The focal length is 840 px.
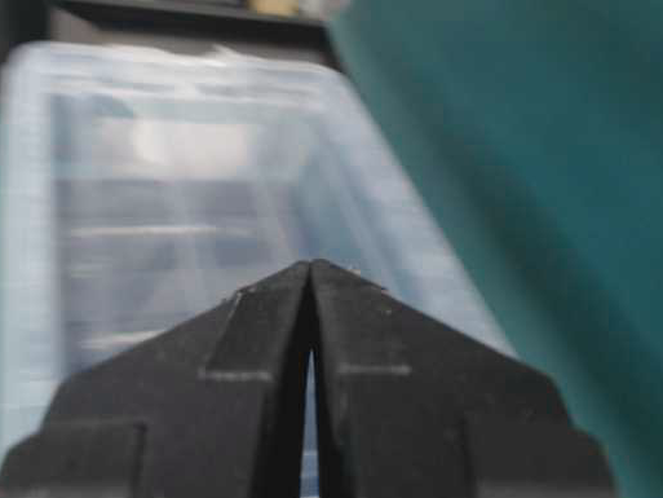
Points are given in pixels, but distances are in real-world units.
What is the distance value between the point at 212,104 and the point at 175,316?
0.466ft

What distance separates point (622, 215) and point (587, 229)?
0.029 m

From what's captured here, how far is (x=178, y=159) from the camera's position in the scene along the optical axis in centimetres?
48.0

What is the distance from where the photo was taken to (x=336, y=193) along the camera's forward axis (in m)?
0.477

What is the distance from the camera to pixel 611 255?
1.695ft

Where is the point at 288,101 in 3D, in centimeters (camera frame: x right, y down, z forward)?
(-2.5, -8.5, 48.3)

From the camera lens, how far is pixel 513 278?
0.587m

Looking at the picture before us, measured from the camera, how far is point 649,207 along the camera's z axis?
0.495 metres

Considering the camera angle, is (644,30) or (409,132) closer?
(644,30)

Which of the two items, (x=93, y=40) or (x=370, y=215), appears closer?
(x=370, y=215)

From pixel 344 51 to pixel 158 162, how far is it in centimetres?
42.1

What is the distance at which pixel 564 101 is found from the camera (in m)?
0.569

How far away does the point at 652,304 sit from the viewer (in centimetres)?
48.7

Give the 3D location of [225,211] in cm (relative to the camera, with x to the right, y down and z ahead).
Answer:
(-5.7, -2.0, 45.2)

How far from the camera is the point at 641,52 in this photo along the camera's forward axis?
516mm

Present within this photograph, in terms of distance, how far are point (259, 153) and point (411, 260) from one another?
13.7 cm

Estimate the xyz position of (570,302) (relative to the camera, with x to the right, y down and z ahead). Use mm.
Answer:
(153, 34, 543)

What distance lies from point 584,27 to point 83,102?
33.2 cm

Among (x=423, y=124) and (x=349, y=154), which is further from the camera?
(x=423, y=124)

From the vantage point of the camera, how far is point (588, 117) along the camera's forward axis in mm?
546

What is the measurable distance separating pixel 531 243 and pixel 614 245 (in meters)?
0.072
